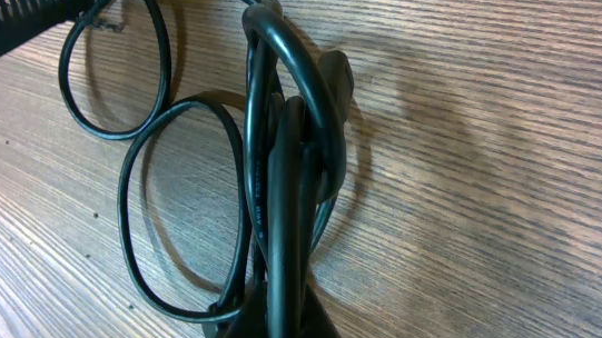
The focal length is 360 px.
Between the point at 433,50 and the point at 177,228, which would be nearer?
the point at 433,50

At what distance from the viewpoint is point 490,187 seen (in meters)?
0.128

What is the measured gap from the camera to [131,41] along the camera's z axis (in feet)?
0.677

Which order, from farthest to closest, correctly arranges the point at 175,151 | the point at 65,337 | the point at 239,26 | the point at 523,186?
the point at 65,337, the point at 175,151, the point at 239,26, the point at 523,186

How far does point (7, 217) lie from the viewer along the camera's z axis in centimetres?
30.6

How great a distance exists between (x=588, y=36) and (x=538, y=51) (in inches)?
0.50

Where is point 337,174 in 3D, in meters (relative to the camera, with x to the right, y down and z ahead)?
(0.009, 0.001, 0.088)

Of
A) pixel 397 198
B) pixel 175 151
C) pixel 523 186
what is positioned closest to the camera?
pixel 523 186

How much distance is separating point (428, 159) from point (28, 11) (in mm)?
197

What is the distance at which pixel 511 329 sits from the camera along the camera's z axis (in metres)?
0.130

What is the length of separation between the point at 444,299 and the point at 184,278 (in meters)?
0.140

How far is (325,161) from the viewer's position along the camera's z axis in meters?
0.086

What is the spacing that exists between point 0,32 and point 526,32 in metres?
0.213

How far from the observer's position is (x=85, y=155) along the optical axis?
0.240m

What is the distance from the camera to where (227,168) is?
0.598 ft

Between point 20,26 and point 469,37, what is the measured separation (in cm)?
19.7

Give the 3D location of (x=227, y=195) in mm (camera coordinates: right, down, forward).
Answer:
(-38, 13, 184)

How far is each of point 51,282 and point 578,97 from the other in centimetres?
35.0

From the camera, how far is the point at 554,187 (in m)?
0.120

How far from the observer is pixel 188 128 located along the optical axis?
0.192 m

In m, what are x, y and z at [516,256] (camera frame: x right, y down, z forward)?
(0.074, 0.030, 0.127)

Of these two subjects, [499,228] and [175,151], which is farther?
[175,151]
